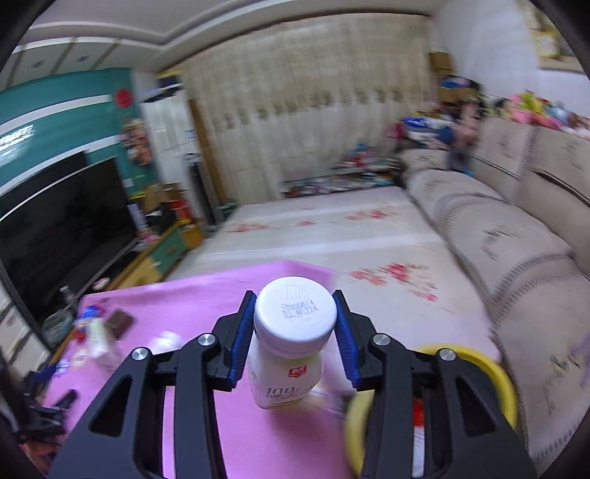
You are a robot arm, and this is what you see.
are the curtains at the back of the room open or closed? the curtains are drawn closed.
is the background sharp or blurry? blurry, especially toward the edges
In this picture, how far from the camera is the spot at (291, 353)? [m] 0.10
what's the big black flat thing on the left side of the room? it's a flat-screen tv.
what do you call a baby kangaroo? a joey
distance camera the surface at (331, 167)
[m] 2.64
